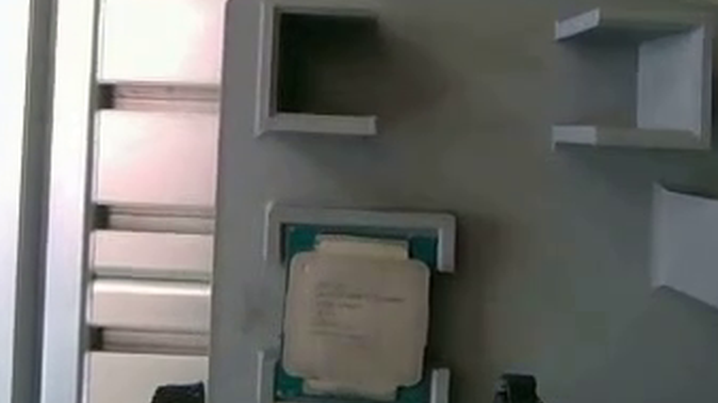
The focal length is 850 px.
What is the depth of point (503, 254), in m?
0.272
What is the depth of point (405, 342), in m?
0.256
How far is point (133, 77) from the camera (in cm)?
28.2
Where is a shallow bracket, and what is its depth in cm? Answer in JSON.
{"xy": [640, 62], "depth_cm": 27.2}
